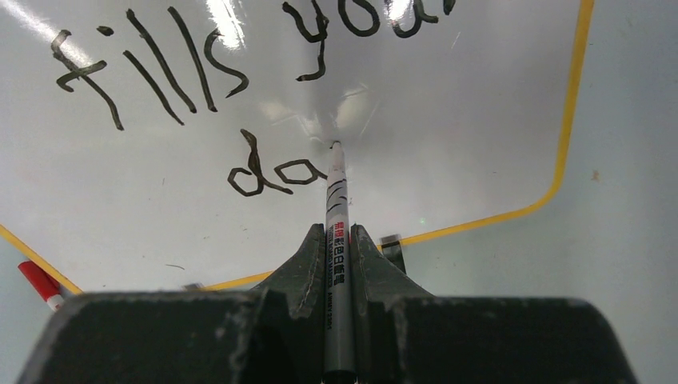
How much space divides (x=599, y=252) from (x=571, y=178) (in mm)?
57

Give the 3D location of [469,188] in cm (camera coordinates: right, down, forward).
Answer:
(8.2, -0.3, 22.0)

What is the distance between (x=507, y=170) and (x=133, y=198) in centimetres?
22.7

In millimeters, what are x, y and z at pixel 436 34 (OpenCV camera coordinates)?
(44, -75, 161)

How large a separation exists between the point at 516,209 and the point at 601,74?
135 mm

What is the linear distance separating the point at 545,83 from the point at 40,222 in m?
0.30

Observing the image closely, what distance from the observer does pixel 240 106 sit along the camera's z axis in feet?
0.57

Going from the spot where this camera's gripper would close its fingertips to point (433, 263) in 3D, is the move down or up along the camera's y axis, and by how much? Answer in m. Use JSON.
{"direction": "down", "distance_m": 0.036}

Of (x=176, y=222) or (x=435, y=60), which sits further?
(x=176, y=222)

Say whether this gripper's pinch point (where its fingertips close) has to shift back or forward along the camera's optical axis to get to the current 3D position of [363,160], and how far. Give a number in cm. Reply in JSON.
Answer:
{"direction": "forward", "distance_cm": 5.2}

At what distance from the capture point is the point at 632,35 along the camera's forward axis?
0.27 metres

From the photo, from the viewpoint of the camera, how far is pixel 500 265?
0.25 meters

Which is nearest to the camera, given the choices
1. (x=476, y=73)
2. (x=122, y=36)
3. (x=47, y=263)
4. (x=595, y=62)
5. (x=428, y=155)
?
(x=122, y=36)

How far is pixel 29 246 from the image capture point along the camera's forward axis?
21.6cm

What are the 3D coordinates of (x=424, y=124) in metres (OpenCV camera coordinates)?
(0.046, -0.038, 0.190)

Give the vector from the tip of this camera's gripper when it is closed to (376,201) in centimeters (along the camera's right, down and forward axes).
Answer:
(2.3, -1.2, 7.1)

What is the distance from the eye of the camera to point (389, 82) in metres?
0.17

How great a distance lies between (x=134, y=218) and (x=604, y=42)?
0.36 metres

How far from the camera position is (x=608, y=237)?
0.25 metres

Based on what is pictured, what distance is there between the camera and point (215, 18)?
5.84 inches

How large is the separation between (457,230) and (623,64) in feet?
0.61

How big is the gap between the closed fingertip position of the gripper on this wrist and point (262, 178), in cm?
7.5

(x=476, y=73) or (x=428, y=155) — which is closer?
(x=476, y=73)

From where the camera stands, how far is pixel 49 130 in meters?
0.17

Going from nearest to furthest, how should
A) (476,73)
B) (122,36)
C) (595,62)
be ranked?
(122,36) → (476,73) → (595,62)

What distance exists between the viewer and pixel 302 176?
0.20 metres
